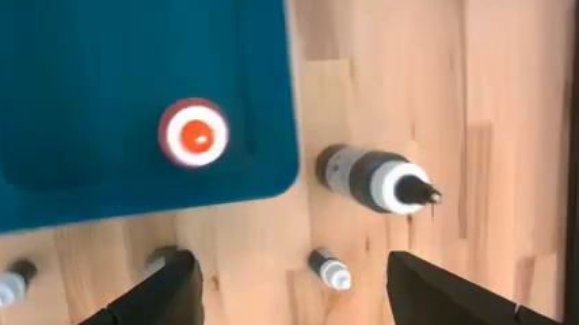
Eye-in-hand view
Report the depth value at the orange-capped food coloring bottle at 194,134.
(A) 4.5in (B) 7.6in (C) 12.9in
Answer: B
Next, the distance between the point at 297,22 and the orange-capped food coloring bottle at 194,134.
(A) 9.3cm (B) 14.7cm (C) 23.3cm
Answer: B
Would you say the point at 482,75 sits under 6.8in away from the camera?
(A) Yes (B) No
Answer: B
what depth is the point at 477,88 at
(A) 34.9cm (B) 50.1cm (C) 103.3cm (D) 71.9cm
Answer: A
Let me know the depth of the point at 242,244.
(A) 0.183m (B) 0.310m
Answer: B
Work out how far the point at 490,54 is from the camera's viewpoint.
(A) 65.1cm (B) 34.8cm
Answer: B
